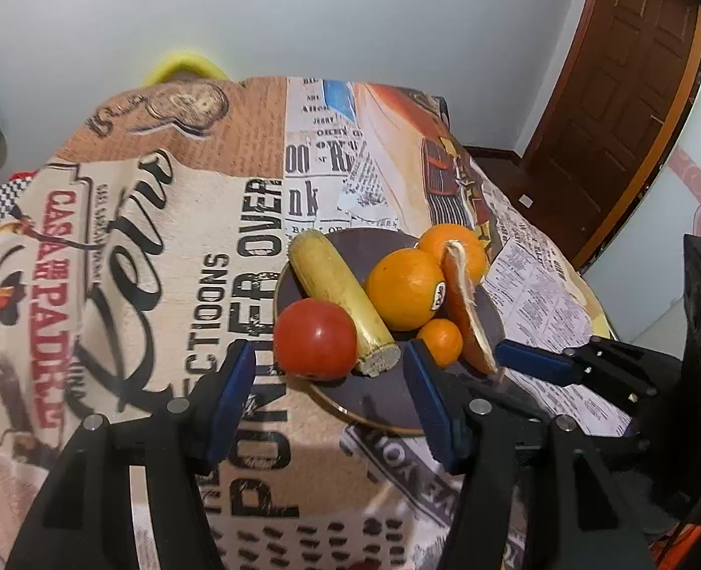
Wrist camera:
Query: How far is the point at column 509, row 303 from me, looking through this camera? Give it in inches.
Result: around 11 in
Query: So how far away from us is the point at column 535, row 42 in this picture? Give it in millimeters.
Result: around 1161 mm
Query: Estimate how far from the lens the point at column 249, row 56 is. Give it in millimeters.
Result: around 883 mm
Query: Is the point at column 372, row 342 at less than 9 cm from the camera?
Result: nope
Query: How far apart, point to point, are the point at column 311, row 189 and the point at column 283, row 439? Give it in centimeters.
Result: around 26 cm
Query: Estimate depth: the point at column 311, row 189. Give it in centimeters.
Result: around 34 cm
